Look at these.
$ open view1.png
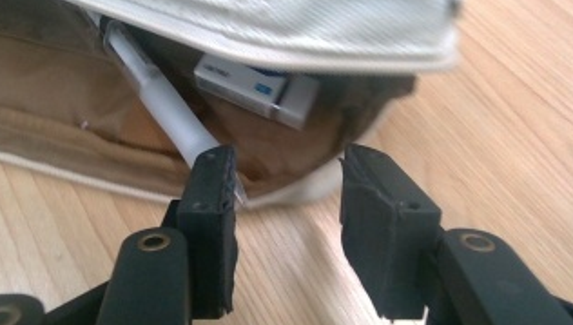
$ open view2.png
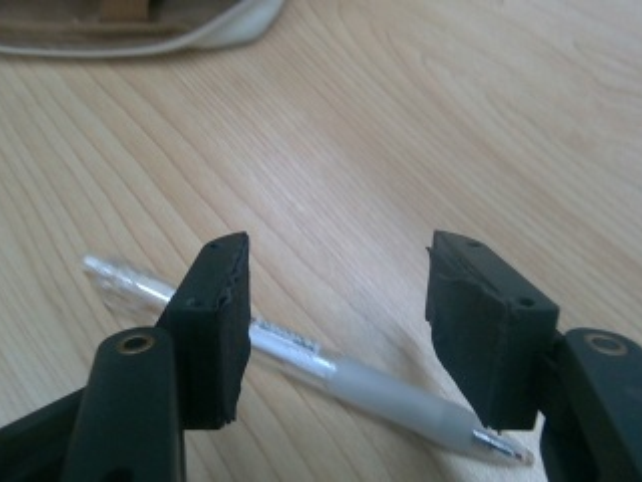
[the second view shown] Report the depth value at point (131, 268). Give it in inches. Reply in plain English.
Close to 6.0 in.
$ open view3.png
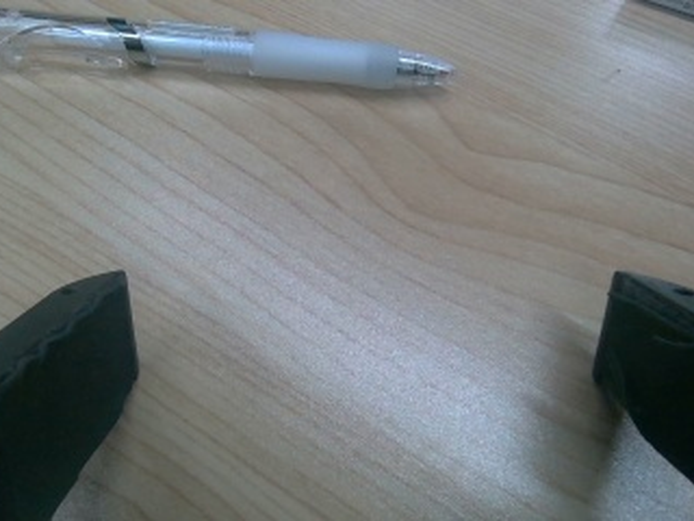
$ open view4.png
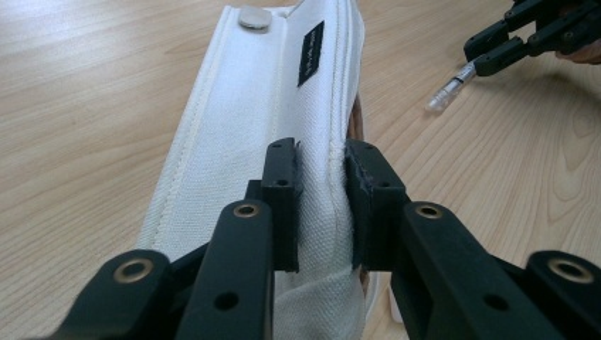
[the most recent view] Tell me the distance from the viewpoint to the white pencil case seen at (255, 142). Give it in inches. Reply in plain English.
7.5 in from the camera.
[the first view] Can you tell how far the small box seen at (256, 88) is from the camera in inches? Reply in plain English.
5.4 in from the camera.
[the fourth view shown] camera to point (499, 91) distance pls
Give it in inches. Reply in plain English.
12.0 in.
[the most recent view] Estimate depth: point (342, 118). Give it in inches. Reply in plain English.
About 4.7 in from the camera.
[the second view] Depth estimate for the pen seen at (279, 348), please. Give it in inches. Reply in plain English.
I'd say 5.0 in.
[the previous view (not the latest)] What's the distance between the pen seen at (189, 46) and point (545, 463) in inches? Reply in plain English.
Straight line: 5.2 in.
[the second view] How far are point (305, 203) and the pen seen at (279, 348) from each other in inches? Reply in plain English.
That's roughly 2.2 in.
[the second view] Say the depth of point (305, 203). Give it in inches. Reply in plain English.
6.3 in from the camera.
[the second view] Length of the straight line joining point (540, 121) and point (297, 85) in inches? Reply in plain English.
Around 3.9 in.
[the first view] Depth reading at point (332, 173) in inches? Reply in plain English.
It's 5.5 in away.
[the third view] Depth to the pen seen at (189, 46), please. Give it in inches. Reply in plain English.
I'd say 5.0 in.
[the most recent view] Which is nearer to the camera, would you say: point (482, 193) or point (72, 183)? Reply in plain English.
Point (72, 183) is nearer.
